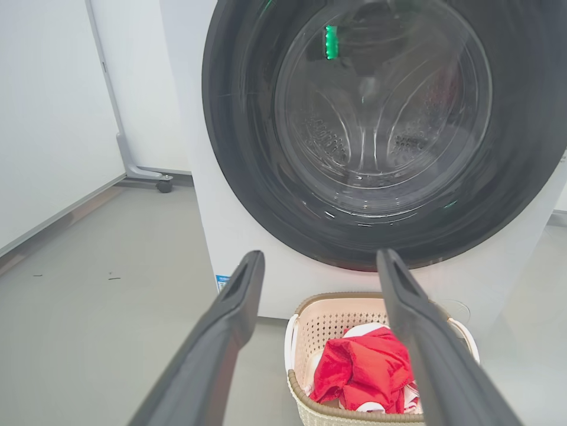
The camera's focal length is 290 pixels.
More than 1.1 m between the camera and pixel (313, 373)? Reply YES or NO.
NO

